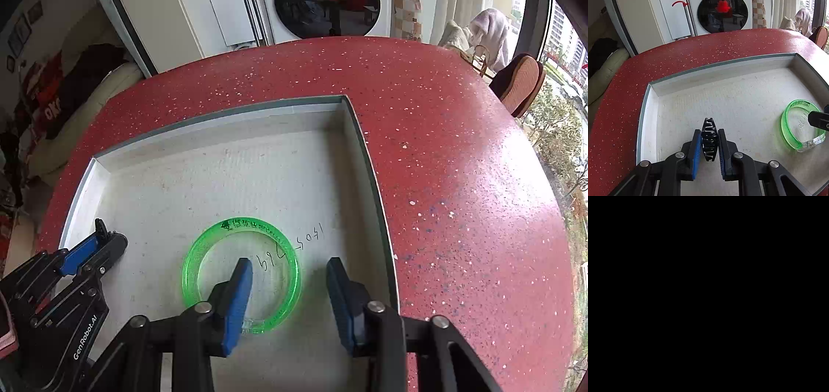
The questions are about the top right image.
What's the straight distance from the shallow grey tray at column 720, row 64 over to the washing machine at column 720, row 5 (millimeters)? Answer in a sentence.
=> The distance separating the shallow grey tray at column 720, row 64 and the washing machine at column 720, row 5 is roughly 1030 mm.
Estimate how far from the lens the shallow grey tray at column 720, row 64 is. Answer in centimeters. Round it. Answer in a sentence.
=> From the viewpoint of this photo, the shallow grey tray at column 720, row 64 is 18 cm away.
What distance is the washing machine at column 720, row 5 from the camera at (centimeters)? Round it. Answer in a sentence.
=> In this image, the depth of the washing machine at column 720, row 5 is roughly 82 cm.
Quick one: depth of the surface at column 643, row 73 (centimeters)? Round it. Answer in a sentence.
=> The surface at column 643, row 73 lies at roughly 27 cm from the camera.
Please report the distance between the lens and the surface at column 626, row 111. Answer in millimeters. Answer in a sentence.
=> Seen from the camera, the surface at column 626, row 111 lies at a depth of 196 mm.
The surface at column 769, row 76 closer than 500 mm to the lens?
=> Yes.
